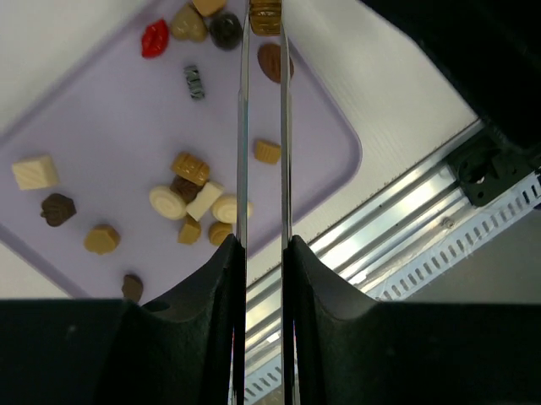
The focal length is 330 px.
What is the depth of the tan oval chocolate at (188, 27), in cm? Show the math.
Real size ≈ 2.6 cm
Opposite edges: (176, 15), (201, 40)
Size in pixels = √((201 − 176)² + (40 − 15)²) = 35 px
Depth = focal length × real size / size in pixels = 330 × 2.6 / 35 = 24.5 cm
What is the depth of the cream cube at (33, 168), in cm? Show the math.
Real size ≈ 2.6 cm
Opposite edges: (31, 157), (39, 188)
Size in pixels = √((39 − 31)² + (188 − 157)²) = 32 px
Depth = focal length × real size / size in pixels = 330 × 2.6 / 32 = 26.8 cm
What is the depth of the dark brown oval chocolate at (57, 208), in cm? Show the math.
Real size ≈ 2.4 cm
Opposite edges: (47, 196), (66, 219)
Size in pixels = √((66 − 47)² + (219 − 196)²) = 30 px
Depth = focal length × real size / size in pixels = 330 × 2.4 / 30 = 26.4 cm
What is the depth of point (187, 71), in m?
0.271
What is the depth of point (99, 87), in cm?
27.1
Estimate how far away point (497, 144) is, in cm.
32.2
